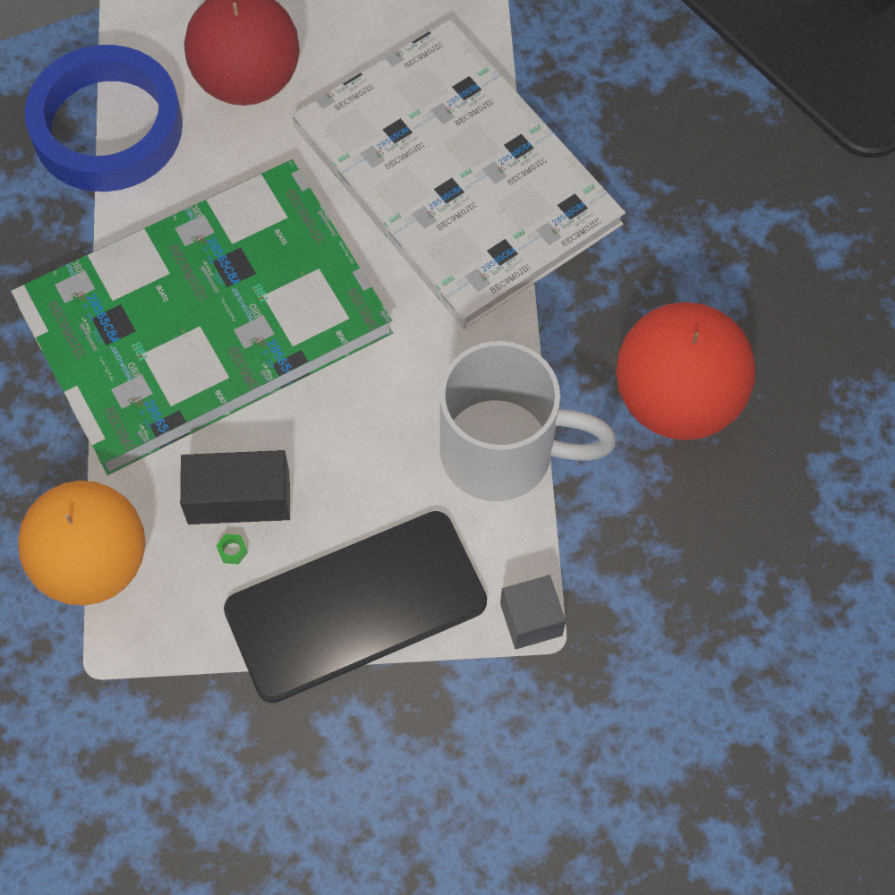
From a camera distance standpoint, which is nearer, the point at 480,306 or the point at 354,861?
the point at 354,861

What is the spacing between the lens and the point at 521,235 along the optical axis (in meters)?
1.107

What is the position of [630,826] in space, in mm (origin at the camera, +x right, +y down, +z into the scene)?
(104, 215, 971)

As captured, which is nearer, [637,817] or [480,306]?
[637,817]

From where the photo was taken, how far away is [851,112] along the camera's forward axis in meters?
1.153

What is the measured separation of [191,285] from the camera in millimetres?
1087

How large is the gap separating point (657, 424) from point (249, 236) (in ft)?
0.958

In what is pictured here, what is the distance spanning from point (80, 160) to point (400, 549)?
339 millimetres

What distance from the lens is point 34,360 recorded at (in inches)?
42.78

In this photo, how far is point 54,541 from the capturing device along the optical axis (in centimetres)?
96.7

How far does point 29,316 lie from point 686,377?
0.413 metres

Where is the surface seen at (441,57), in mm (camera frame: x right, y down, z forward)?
(-4, -265, 1162)

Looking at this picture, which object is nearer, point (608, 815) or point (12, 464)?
point (608, 815)

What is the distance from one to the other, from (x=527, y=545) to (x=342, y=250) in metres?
0.228

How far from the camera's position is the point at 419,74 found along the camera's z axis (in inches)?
45.53

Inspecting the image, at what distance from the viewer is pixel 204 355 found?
106.7cm

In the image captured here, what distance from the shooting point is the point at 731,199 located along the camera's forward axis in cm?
113.7
